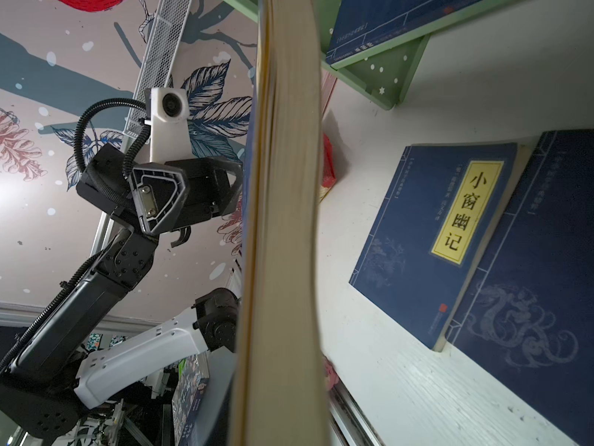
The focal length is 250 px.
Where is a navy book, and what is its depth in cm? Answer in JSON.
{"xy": [537, 322], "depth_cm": 17.8}
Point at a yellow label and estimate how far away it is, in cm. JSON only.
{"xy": [482, 172], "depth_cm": 23.2}
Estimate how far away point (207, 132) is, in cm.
66.0
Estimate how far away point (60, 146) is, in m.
0.57
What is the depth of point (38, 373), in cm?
34.2
